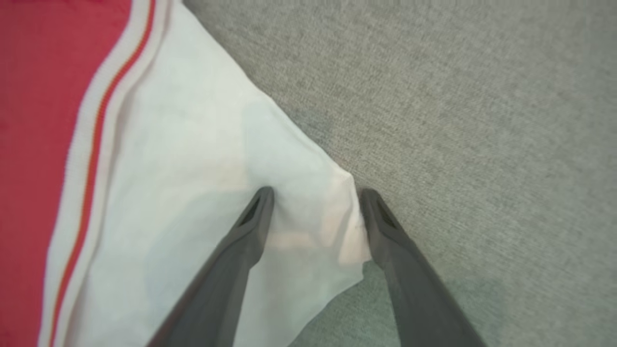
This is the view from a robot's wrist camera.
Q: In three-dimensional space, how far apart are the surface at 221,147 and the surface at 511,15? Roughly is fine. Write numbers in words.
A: One hundred twenty-four millimetres
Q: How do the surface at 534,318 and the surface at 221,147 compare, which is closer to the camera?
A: The surface at 221,147
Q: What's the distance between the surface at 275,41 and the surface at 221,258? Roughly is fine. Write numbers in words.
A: Seventy-five millimetres
